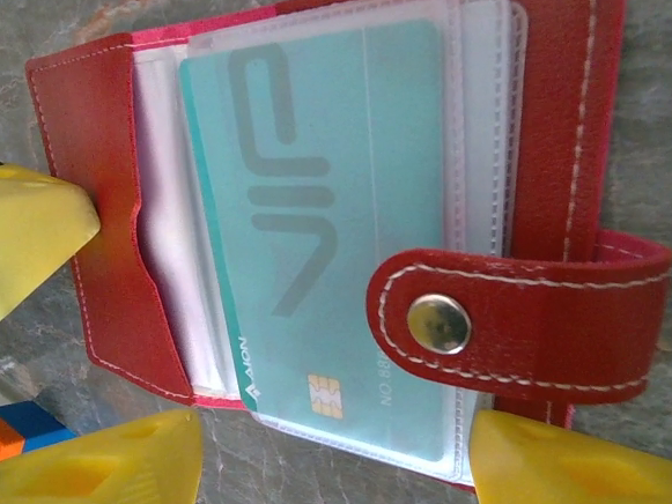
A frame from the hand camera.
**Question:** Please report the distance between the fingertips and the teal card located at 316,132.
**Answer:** Around 6.0 centimetres to the teal card located at 316,132.

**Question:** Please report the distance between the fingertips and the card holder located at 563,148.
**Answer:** Around 6.7 centimetres to the card holder located at 563,148.

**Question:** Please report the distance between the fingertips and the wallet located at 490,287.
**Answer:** Around 4.8 centimetres to the wallet located at 490,287.

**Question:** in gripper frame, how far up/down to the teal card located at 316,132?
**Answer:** The up/down move of the end effector in its own frame that lines it up with the teal card located at 316,132 is 5.8 centimetres up.

